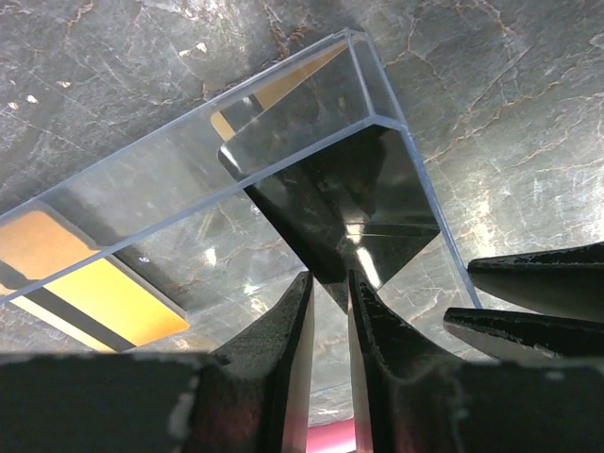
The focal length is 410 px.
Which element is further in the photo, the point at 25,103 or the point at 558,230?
the point at 558,230

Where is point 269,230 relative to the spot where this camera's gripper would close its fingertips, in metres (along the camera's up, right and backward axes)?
(0.017, -0.025, -0.034)

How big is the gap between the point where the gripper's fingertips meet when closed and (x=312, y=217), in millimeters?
31

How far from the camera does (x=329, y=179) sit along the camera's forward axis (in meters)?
0.124

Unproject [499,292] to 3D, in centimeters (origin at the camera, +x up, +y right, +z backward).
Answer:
(-2.1, 6.3, -12.4)

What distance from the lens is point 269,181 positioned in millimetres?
121

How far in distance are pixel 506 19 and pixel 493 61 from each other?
0.044 feet

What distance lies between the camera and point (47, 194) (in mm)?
169

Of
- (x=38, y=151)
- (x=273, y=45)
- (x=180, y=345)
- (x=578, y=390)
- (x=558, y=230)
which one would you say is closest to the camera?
(x=578, y=390)

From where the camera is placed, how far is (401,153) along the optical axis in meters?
0.122

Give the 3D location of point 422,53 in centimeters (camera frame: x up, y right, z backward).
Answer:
(5.6, 3.9, -13.0)

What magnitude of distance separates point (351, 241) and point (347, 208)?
12 mm

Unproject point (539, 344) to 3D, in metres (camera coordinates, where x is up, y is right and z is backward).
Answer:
(-0.028, 0.056, -0.092)

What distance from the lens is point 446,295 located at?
21.5 cm

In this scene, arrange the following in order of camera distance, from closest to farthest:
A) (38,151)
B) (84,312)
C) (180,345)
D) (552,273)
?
1. (552,273)
2. (38,151)
3. (84,312)
4. (180,345)

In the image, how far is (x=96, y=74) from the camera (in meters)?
0.136

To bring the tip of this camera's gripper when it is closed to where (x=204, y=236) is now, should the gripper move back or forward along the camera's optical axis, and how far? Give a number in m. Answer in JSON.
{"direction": "forward", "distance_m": 0.036}

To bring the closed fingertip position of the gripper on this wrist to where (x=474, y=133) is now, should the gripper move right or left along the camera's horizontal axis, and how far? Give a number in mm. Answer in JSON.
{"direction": "right", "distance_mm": 54}

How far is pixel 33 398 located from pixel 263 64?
0.120m

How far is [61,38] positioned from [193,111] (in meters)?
0.042

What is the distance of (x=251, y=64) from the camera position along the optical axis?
0.437ft

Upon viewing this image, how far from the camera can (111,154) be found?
156 millimetres

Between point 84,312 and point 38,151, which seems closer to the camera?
point 38,151

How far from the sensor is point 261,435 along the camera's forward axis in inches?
2.13

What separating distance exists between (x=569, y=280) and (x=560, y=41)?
8.1 centimetres

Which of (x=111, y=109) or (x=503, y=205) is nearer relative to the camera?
(x=111, y=109)
